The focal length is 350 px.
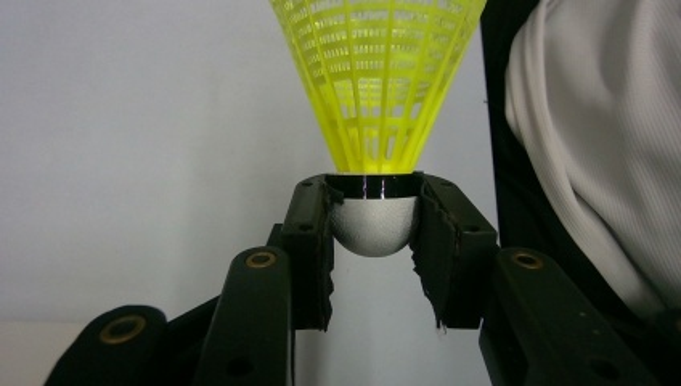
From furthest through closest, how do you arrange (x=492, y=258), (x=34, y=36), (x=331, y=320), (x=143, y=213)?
1. (x=34, y=36)
2. (x=143, y=213)
3. (x=331, y=320)
4. (x=492, y=258)

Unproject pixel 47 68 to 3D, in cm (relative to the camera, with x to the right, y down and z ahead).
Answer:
(-23.3, -9.9, 27.5)

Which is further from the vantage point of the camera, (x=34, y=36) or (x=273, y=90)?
(x=34, y=36)

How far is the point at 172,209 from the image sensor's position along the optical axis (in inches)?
9.54

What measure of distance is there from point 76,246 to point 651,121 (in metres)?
0.395

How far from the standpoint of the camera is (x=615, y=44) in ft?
0.812

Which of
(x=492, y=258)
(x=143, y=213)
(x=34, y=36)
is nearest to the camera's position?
(x=492, y=258)

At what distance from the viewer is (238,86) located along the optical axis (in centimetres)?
26.4

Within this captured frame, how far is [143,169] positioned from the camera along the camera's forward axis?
251 mm

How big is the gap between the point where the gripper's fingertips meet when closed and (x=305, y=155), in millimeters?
143

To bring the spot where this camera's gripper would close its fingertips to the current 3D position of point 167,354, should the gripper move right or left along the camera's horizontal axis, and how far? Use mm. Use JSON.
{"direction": "left", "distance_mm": 39}

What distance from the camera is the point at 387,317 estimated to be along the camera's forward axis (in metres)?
0.220

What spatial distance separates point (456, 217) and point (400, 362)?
0.166 m

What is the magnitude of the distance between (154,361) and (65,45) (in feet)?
1.089

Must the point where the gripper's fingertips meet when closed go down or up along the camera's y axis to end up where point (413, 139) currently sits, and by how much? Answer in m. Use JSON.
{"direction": "up", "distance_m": 0.022}

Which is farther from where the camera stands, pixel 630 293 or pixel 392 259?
pixel 630 293

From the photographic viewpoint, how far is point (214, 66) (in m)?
0.269

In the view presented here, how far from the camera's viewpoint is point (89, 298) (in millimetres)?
229

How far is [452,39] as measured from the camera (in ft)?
0.273

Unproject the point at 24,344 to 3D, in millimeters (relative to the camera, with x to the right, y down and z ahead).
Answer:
(-203, 97, 223)

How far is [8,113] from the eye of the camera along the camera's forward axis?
26.6 cm

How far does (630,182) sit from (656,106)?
0.051 meters

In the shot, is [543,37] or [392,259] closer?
[392,259]

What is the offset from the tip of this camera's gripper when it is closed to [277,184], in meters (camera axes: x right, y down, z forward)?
(-0.054, -0.014, 0.130)

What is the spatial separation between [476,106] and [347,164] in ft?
0.614

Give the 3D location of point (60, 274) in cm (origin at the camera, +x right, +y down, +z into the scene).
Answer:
(-19.0, 5.5, 23.4)

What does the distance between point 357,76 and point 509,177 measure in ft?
0.811
